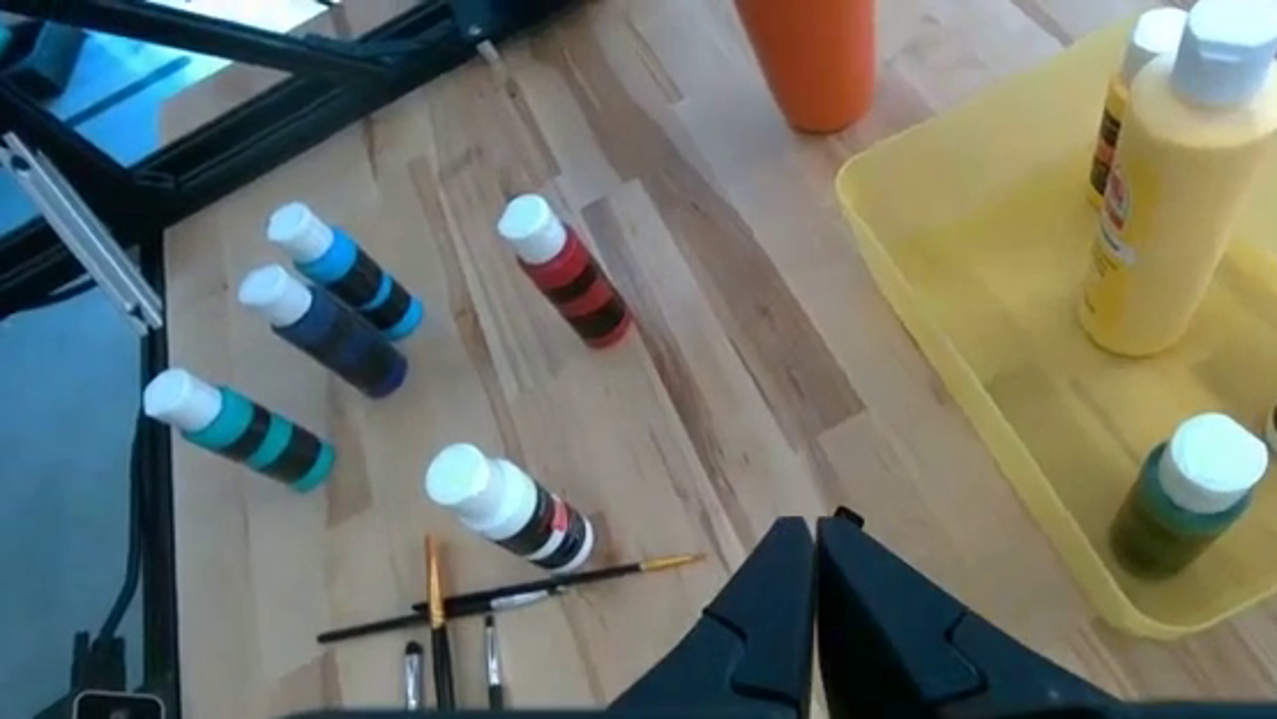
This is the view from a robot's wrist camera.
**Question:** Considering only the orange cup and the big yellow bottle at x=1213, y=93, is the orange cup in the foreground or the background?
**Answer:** the background

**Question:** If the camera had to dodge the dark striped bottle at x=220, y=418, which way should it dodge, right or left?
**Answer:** right

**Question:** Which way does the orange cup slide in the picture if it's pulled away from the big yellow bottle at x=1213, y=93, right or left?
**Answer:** left

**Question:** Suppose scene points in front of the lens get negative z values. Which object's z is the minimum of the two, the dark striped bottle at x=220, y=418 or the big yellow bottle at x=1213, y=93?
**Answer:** the dark striped bottle

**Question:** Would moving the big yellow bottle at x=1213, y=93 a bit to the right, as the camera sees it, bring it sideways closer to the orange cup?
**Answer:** no

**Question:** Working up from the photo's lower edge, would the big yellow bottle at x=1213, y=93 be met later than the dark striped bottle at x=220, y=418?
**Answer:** yes

